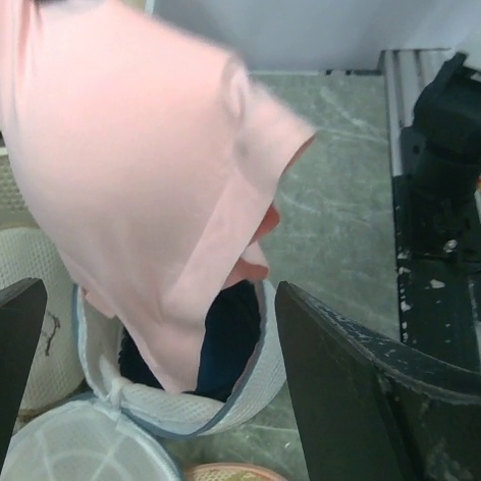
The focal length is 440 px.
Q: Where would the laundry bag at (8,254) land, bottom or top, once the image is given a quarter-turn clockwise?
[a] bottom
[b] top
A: b
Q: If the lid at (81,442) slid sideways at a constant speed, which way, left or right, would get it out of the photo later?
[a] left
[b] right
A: b
